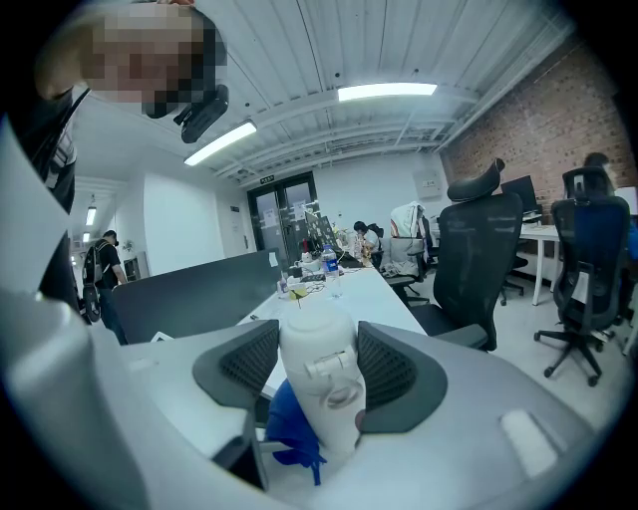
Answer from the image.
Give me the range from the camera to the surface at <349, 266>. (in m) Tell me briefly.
The surface at <349, 266> has a depth from the camera of 1.08 meters.
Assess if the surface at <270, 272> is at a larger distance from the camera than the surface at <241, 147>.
No
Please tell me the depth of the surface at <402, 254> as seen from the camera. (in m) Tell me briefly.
The estimated depth of the surface at <402, 254> from the camera is 1.56 meters.
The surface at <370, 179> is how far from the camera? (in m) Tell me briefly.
The range from the camera to the surface at <370, 179> is 3.02 meters.
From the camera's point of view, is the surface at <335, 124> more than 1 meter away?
Yes
